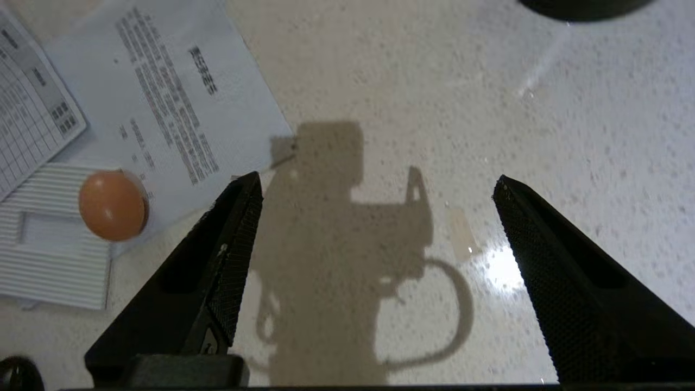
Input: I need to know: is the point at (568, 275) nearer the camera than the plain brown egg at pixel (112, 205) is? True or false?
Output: true
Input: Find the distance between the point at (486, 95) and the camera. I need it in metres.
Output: 0.252 m
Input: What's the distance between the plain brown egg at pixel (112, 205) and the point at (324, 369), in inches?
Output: 8.2 in
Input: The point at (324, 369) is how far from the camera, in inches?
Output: 10.7 in
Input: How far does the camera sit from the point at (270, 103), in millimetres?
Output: 280 mm
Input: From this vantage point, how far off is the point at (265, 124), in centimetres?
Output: 28.0 cm
